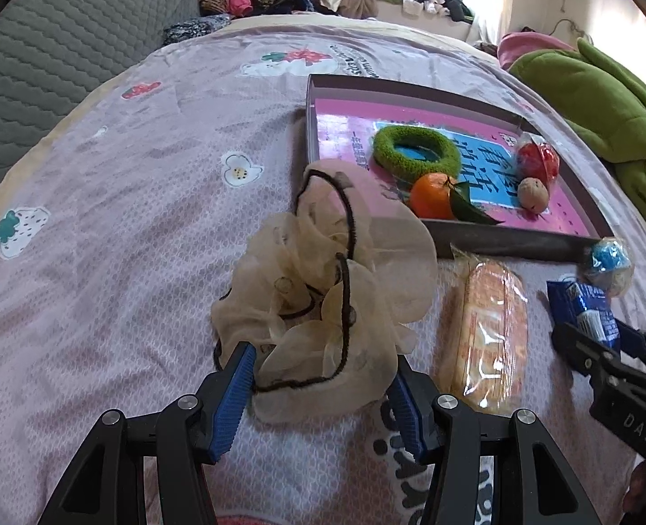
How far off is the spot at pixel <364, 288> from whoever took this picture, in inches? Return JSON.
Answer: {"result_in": 3.6}
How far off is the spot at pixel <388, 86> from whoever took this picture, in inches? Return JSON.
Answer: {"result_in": 10.5}
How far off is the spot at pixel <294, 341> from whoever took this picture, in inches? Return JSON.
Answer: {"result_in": 3.8}
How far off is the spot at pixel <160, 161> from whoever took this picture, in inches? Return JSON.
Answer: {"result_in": 7.5}
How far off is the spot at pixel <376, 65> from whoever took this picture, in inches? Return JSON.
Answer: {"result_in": 14.7}
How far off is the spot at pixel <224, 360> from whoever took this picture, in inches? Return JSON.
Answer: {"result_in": 4.3}
